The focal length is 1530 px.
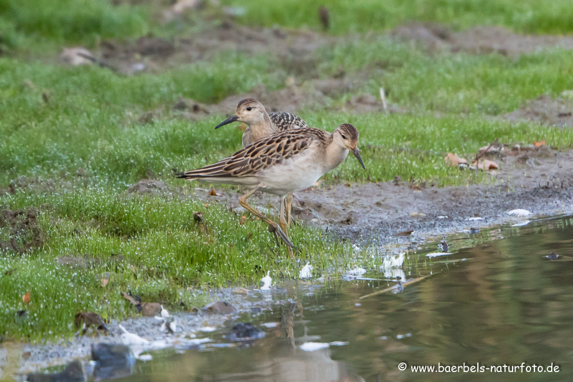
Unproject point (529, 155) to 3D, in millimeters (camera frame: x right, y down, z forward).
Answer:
(3808, -552, 23937)

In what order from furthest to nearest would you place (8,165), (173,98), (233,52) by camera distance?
(233,52), (173,98), (8,165)

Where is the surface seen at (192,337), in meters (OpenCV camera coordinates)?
(-0.75, 1.17, 12.20)

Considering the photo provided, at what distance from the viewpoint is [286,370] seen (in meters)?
10.5

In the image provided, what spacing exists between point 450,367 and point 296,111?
19995mm

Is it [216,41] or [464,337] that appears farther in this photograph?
[216,41]

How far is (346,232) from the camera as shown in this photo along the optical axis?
61.1ft

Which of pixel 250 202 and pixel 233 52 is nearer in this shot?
pixel 250 202

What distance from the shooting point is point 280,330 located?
12.2 metres

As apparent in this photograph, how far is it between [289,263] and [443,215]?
186 inches

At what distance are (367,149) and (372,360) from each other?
46.1ft

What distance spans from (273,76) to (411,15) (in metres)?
16.3

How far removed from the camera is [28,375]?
10680 millimetres

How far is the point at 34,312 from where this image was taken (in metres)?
12.6

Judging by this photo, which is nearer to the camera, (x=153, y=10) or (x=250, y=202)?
(x=250, y=202)

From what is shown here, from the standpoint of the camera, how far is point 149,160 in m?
23.0

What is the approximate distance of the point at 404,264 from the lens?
624 inches

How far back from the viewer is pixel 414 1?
52312 millimetres

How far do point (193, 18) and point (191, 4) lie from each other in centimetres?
315

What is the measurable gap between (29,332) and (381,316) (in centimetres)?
282

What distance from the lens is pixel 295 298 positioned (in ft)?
45.8

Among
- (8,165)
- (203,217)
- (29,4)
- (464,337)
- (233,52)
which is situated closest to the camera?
(464,337)

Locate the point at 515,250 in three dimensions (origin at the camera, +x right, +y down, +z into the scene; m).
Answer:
(2.46, 0.64, 16.37)
